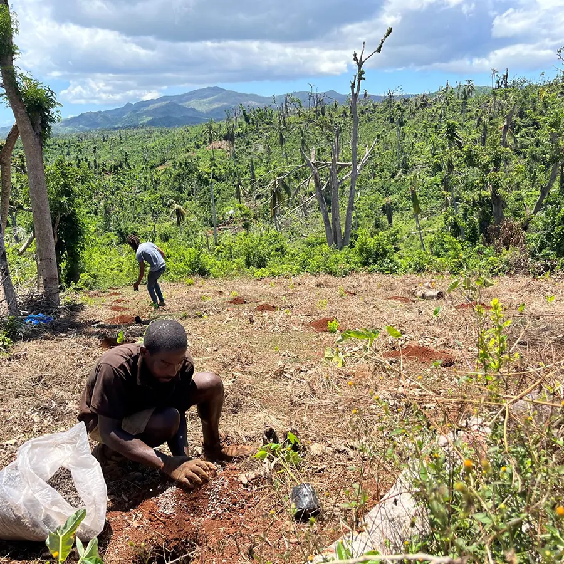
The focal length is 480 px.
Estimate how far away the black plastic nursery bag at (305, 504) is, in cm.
224.8
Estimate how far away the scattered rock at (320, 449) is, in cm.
289.1
